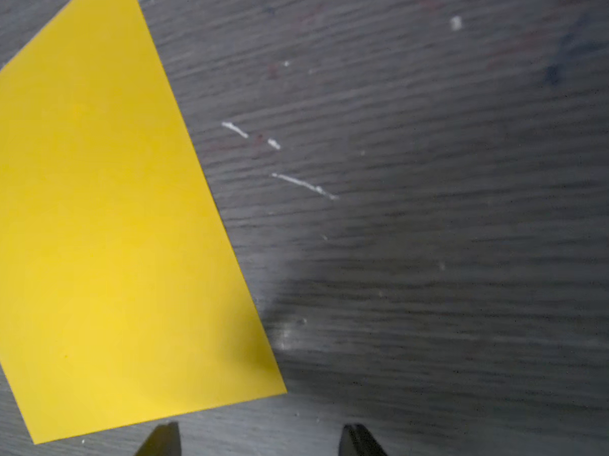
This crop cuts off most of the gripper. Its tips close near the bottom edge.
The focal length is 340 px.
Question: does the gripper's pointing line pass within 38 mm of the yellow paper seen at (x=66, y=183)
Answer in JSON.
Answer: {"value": false}

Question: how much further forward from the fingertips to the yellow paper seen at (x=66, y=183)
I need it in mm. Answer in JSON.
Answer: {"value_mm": 67}

